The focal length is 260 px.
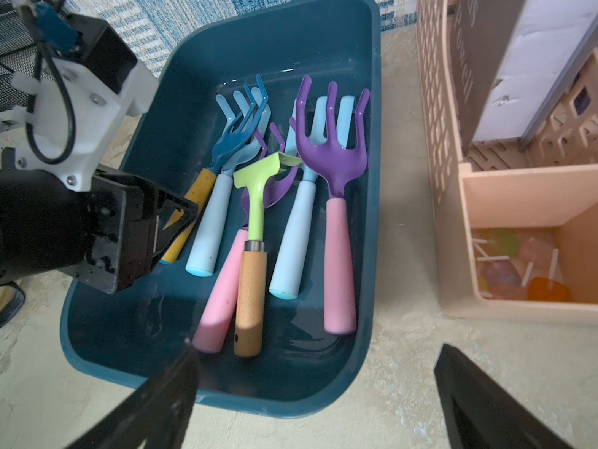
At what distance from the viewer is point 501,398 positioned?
0.066 metres

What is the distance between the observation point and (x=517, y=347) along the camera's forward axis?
6.78 inches

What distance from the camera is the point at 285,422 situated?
20.7 cm

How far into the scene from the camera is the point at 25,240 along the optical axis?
145mm

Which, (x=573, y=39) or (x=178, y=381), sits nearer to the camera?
(x=178, y=381)

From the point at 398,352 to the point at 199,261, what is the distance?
195 mm

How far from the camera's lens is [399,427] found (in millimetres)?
180

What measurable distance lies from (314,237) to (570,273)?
0.636 feet

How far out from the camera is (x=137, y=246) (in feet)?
0.621

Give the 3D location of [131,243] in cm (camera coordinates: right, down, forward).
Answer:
(-11.3, 1.2, 18.4)

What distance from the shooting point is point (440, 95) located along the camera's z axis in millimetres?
192

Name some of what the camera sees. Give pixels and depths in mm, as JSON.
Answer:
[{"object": "dark blue hand rake", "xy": [203, 185], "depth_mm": 294}, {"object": "storage box", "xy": [274, 410], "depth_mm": 143}]

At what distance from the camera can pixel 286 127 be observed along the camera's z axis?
0.314 meters

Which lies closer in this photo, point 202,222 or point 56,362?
point 202,222

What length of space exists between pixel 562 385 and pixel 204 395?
0.231 m

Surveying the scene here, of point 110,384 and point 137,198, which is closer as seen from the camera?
point 137,198

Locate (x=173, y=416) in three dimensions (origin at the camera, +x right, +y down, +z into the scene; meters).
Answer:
(-0.040, 0.058, 0.087)

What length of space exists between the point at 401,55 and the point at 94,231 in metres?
0.347
